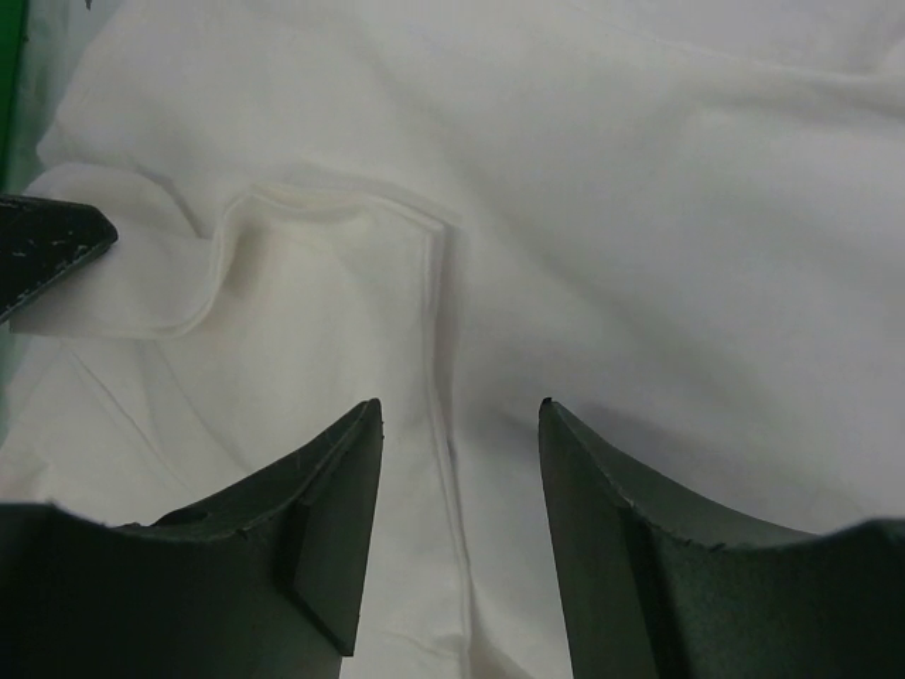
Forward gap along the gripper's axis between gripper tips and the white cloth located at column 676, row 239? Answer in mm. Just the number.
34
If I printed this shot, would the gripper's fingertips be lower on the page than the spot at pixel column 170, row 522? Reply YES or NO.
NO
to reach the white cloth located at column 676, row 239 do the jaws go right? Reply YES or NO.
YES
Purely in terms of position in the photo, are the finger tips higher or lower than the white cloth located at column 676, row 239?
lower
